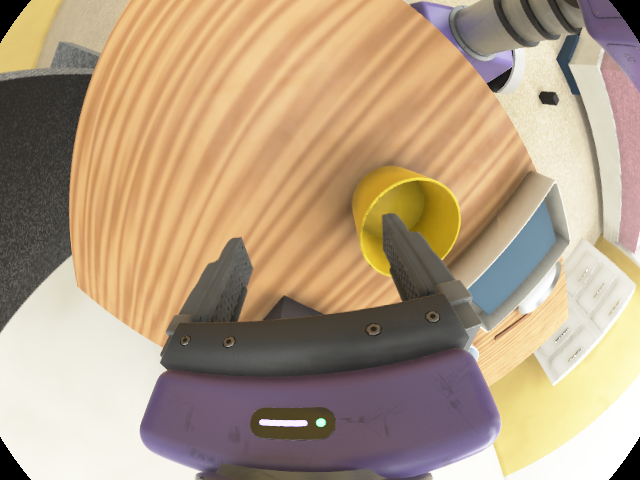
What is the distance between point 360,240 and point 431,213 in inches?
3.73

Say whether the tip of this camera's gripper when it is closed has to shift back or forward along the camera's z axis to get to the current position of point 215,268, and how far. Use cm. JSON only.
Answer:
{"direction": "back", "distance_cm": 3.7}

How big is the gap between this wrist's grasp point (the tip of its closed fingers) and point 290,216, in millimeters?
90

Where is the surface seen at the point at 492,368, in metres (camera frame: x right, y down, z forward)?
(0.561, 0.418, 0.501)

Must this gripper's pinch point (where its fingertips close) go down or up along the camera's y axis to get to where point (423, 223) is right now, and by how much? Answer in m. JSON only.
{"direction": "up", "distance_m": 0.020}

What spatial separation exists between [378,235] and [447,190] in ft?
0.326

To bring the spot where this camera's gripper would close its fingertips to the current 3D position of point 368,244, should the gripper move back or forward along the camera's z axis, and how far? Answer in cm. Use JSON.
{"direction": "forward", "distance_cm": 5.8}

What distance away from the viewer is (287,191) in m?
0.222

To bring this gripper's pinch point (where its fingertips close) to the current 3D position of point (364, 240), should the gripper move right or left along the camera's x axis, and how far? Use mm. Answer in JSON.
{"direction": "right", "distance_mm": 46}

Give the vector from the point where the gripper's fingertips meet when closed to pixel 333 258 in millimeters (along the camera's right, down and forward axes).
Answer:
(20, 19, 109)

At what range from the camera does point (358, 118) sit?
0.188 meters

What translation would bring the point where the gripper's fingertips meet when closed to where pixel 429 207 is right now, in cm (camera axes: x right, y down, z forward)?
(11.7, -3.5, 5.8)

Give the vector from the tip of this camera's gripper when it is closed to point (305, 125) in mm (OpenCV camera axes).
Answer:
(-9, -108, 37)

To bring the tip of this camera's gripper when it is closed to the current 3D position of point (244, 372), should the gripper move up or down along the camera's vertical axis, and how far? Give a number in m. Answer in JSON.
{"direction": "down", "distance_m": 0.033}

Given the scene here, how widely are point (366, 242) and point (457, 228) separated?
85 millimetres

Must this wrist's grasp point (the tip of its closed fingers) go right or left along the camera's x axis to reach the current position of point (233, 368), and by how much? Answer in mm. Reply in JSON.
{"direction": "left", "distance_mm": 19}

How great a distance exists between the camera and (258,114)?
183 millimetres

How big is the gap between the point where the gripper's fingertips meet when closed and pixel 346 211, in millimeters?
93

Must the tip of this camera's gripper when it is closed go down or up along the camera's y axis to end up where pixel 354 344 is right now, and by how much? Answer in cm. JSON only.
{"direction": "down", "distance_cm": 2.5}

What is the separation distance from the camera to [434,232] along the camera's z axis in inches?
7.95
